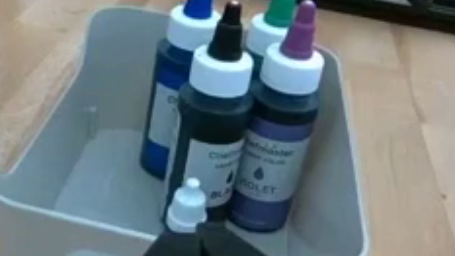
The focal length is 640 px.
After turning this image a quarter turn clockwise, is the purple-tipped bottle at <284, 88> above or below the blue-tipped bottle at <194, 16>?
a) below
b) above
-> a
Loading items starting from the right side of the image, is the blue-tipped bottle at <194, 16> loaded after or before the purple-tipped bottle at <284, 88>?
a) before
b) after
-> b
